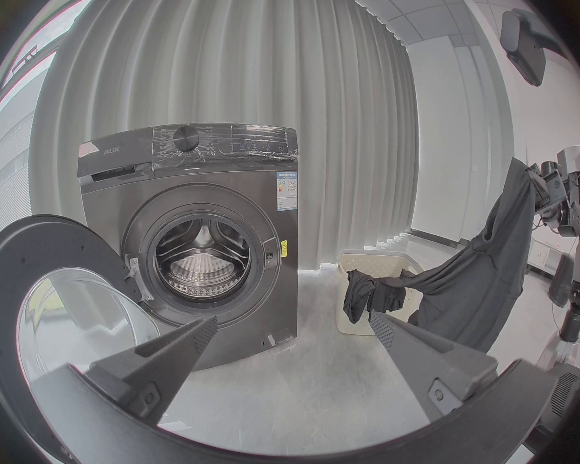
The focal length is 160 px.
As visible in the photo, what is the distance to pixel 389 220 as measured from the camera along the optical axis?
5.424ft

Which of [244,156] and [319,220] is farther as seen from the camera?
[319,220]

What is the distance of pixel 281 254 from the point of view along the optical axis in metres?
0.514

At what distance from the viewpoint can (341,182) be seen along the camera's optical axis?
1.126 m

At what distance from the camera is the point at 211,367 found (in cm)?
50.2

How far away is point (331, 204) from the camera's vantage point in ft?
3.871

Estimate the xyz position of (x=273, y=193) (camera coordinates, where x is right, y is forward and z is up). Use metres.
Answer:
(-0.045, 0.447, 0.108)

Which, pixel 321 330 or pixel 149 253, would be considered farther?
pixel 321 330

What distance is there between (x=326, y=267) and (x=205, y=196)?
3.787 ft

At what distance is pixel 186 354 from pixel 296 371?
67.7cm

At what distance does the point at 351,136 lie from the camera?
1.084 m

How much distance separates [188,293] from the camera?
49.5cm

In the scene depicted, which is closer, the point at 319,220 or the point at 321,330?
the point at 321,330

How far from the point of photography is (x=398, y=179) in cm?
160.6

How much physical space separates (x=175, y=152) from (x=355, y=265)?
2.853 feet

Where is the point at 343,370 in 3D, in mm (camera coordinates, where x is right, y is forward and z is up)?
(215, 514, -553)

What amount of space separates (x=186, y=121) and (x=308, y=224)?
0.949m

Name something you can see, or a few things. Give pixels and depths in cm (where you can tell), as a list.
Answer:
- washing machine (282, 277): 54.0 cm
- garment (487, 269)
- basket (367, 260): 80.4 cm
